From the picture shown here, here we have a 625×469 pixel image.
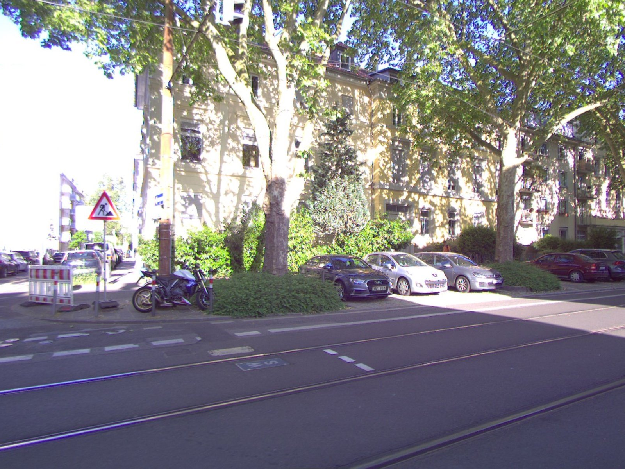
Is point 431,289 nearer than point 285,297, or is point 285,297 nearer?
point 285,297

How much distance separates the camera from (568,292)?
14195 millimetres

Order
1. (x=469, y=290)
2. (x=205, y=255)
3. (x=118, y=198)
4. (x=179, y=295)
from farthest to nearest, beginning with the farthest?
(x=118, y=198) > (x=205, y=255) > (x=469, y=290) > (x=179, y=295)

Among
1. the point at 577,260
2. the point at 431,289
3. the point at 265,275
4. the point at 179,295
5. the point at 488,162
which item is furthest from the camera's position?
the point at 488,162

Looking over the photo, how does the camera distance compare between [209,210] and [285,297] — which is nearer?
[285,297]

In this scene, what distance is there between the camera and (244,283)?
10.0 metres

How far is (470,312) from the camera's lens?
29.8 feet

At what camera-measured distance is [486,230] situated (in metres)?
27.6

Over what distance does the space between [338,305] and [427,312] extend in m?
2.47

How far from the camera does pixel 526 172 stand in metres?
36.8

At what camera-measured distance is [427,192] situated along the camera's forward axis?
29768 millimetres

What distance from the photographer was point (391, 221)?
73.2ft

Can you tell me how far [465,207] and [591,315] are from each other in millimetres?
24917

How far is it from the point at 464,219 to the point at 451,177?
3.52 metres

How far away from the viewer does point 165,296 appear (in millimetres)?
9280

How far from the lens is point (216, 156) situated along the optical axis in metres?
21.5

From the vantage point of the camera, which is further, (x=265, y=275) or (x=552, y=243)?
(x=552, y=243)

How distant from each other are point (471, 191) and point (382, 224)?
14.1 meters

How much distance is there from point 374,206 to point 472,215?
38.8 ft

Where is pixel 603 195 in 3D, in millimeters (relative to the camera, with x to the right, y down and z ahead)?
(33995, -4345, 45073)

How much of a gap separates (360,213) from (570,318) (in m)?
13.3

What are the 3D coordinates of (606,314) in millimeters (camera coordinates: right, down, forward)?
(6580, 1728, 8627)

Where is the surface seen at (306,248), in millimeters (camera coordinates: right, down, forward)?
(-333, 725, 20560)
